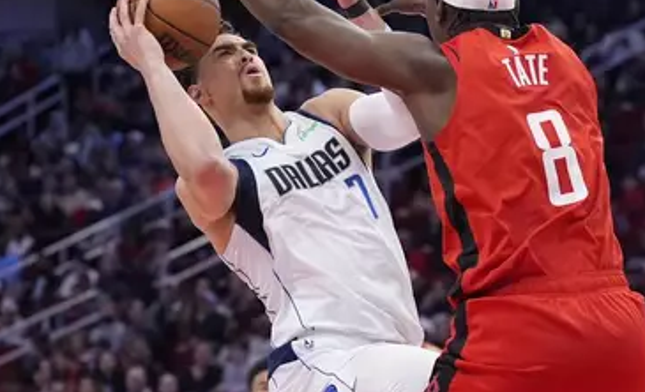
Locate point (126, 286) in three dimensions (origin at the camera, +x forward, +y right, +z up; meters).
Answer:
(18.52, -1.96, -0.91)

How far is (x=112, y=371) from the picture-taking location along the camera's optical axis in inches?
677

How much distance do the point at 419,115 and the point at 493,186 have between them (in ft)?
0.94

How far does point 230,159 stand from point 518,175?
4.65 feet

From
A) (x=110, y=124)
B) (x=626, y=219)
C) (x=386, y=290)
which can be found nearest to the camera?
(x=386, y=290)

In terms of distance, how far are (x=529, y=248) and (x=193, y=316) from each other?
12.9 metres

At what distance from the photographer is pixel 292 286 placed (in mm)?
5682

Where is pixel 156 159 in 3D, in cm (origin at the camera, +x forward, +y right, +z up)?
(2139, -192, 42)

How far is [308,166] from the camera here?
576 centimetres

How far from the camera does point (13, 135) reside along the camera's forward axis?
24007 millimetres

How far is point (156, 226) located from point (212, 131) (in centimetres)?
1385

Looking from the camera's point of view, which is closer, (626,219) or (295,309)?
(295,309)

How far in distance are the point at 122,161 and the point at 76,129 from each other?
162cm

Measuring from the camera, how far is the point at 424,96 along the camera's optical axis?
4711 mm

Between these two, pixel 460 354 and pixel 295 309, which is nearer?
pixel 460 354

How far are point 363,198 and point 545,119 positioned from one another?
46.7 inches

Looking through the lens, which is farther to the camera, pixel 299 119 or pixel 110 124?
pixel 110 124

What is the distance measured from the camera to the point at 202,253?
19008 mm

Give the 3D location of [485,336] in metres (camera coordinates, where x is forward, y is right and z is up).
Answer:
(4.59, 0.41, -0.35)

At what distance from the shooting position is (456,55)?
4713 mm

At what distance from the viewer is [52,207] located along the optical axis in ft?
68.6

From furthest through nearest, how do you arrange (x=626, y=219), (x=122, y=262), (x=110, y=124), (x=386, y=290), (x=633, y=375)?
1. (x=110, y=124)
2. (x=122, y=262)
3. (x=626, y=219)
4. (x=386, y=290)
5. (x=633, y=375)

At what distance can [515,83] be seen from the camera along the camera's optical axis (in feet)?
15.4
